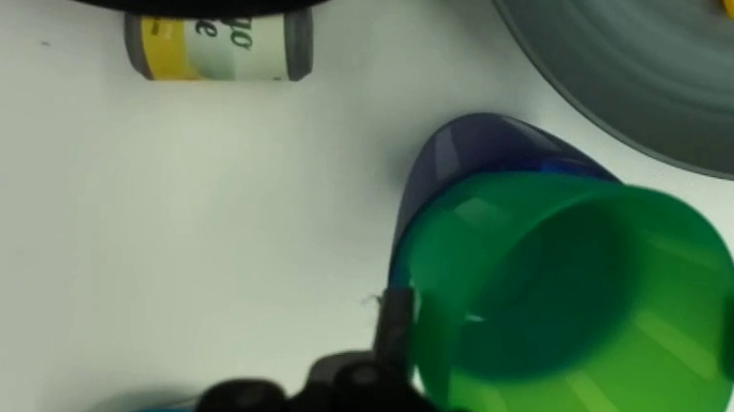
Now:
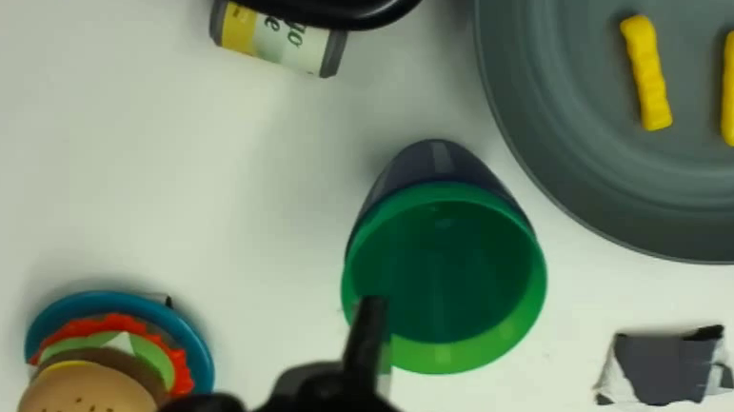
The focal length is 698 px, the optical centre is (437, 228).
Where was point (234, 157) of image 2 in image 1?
[224, 212]
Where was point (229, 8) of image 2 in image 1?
[145, 25]
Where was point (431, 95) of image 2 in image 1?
[442, 62]
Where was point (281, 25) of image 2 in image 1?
[218, 27]
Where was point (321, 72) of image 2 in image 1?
[290, 73]
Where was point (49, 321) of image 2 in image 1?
out of view
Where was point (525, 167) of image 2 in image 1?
[592, 117]
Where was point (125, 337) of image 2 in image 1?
out of view
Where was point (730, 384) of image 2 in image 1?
out of view
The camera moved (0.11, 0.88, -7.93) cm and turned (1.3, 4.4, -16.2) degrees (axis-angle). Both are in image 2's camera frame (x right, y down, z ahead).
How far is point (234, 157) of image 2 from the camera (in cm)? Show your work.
Same point in image 1: (224, 212)
Lens distortion: small
Without the rotation = (224, 212) rotated by (-1.3, -4.4, 16.2) degrees = (176, 159)
Disparity in x = 176 - 234 = -58 px
Pixels from centre = 176 - 437 = -261 px
Depth = (focal length * move right - pixels from centre * move ahead) / disparity = (698 * 0.11 - (-261) * (-7.93)) / (-58) = (76.78 - 2069.73) / (-58) = -1992.95 / (-58) = 34.4 cm
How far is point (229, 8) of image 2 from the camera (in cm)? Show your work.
Same point in image 1: (145, 25)
Lens distortion: small
Without the rotation = (145, 25) rotated by (-1.3, -4.4, 16.2) degrees = (152, -47)
Disparity in x = 152 - 229 = -77 px
Pixels from centre = 152 - 437 = -285 px
Depth = (focal length * move right - pixels from centre * move ahead) / disparity = (698 * 0.11 - (-285) * (-7.93)) / (-77) = (76.78 - 2260.05) / (-77) = -2183.27 / (-77) = 28.4 cm
